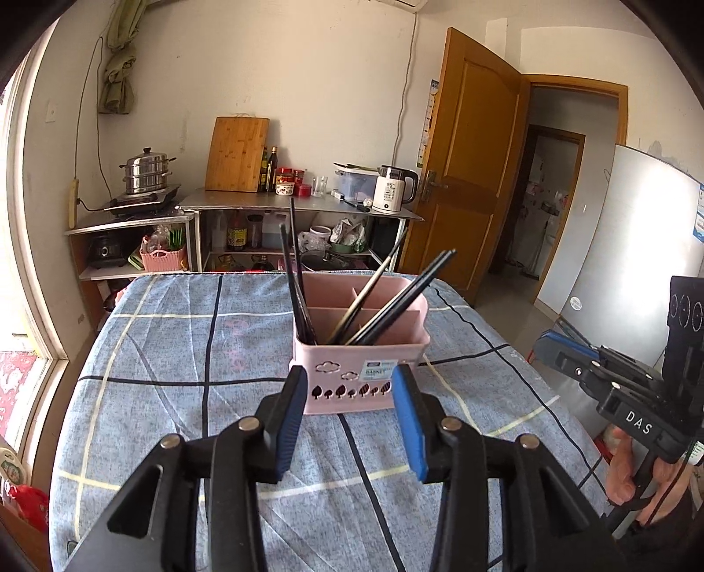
Query: Measured from the camera, is the spot at (518, 416) farther than the spot at (280, 170)?
Result: no
Query: From the camera's point of view, is the spot at (531, 236) more than 5 m away?
Result: no
Query: Of the two, the spot at (255, 329) and the spot at (451, 216), which is closest to the camera?
Result: spot at (255, 329)
Query: Find the distance between the spot at (451, 216) and the spot at (280, 170). Answer in m. A rough figure will do. Number only.
Result: 1.0
Query: How far are the spot at (393, 156) and the spot at (327, 421) from each other? Answer in m. A rough figure will do. Number only.
Result: 1.7
Query: how far away is the spot at (327, 421) from the camera in this shot
Answer in m. A rough figure will do. Number only.
Result: 0.3
Query: Distance of the spot at (393, 156) from camera < 1 m?
Result: no
